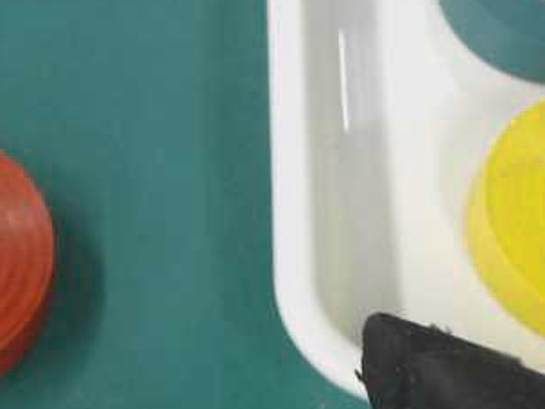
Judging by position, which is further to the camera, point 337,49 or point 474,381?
point 337,49

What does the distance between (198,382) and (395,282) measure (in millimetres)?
63

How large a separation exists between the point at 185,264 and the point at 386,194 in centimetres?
6.2

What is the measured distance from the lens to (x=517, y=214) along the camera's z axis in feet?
1.046

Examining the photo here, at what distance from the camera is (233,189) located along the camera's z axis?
0.332 meters

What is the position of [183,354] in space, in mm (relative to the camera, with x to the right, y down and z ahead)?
(-23, 39, 305)

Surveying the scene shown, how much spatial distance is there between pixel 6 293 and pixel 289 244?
0.072m

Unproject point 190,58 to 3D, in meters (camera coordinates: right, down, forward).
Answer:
(-0.024, -0.043, 0.352)

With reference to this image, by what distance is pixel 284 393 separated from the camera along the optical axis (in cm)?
30.4

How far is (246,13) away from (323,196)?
0.240ft

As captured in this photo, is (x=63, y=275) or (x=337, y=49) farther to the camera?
(x=337, y=49)

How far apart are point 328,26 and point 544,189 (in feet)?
0.274

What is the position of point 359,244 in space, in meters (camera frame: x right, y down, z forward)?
(0.024, 0.011, 0.328)

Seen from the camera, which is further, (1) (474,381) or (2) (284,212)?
(2) (284,212)

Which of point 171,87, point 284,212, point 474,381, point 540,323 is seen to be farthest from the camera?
point 171,87

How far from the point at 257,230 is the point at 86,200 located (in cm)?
4.8

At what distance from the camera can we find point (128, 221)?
32.3cm

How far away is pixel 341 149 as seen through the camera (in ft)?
1.122

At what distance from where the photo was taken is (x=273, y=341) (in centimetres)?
31.1

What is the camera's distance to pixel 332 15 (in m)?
0.363

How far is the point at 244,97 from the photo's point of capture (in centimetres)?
34.7

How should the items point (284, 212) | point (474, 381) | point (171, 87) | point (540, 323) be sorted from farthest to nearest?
point (171, 87), point (540, 323), point (284, 212), point (474, 381)

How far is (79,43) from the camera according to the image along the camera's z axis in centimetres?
34.9
